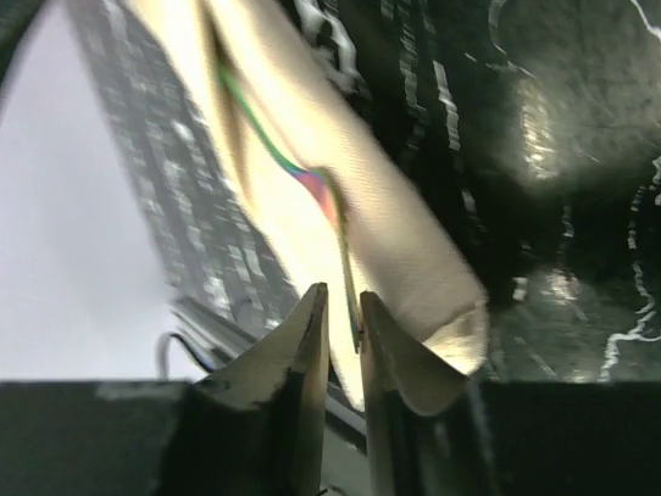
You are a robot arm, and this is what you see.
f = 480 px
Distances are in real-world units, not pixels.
- Determine the distance from pixel (x=278, y=322) to pixel (x=217, y=322). Roughly is fine.
- About 192 mm.
- What is the depth value of pixel (x=373, y=168)? Roughly is fine.
- About 153 mm.
- Find the depth of pixel (x=401, y=7). Roughly is fine.
- About 136 mm.
